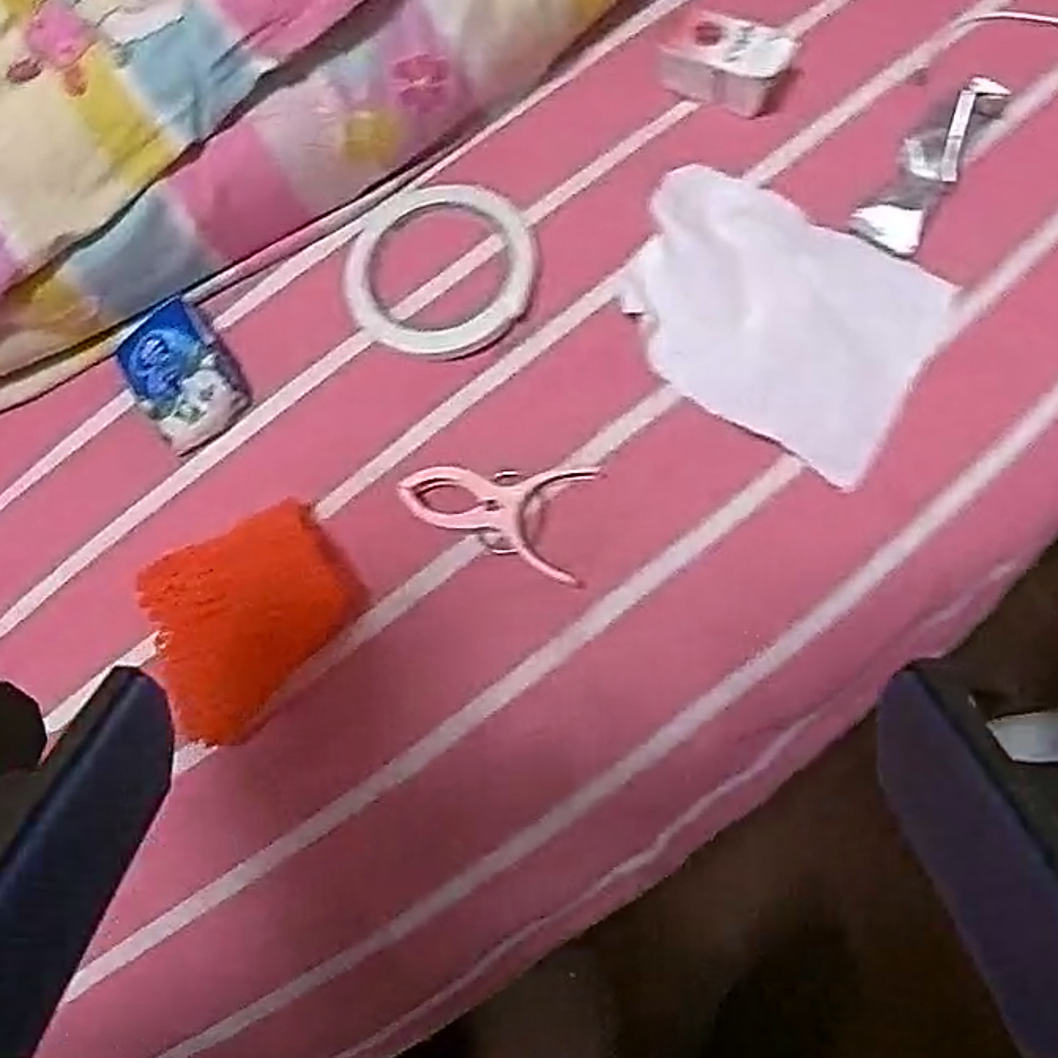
At what distance from the camera does the small pink-white packet appear in cm? No need to be exact.

About 49 cm.

Point to a pink clip.

[508, 506]

Could you tell me the width of the white tissue in cm? No need to be exact.

About 15 cm.

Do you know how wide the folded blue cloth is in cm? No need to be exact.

No folded blue cloth in this image.

Find the blue packet and give the pixel.

[185, 372]

